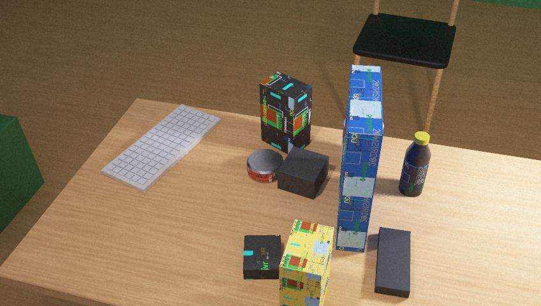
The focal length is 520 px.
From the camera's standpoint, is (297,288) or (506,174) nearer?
(297,288)

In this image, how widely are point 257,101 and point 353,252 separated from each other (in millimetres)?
1966

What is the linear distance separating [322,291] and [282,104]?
457 mm

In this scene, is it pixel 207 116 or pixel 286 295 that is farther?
pixel 207 116

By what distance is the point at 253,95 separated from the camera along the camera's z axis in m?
2.952

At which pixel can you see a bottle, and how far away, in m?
(415,166), 1.076 m

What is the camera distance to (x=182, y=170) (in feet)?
3.979

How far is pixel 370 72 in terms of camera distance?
0.960 meters

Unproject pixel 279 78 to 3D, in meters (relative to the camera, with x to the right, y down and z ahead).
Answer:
(0.021, -0.173, 1.194)

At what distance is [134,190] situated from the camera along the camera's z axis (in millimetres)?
1166

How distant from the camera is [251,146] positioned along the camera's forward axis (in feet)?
4.176

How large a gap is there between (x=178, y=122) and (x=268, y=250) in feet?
1.604

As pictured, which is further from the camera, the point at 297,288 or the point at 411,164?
the point at 411,164

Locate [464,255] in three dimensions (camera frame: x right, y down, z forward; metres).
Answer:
(0.379, 0.202, 1.013)

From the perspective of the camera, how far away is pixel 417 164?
3.514ft

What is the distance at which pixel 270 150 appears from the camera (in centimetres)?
120.7

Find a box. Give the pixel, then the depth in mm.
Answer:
[303, 172], 1120 mm

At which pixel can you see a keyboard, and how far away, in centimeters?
(161, 148), 124.9 centimeters

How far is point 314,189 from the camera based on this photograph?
111.6 cm

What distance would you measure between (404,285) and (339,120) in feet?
6.168
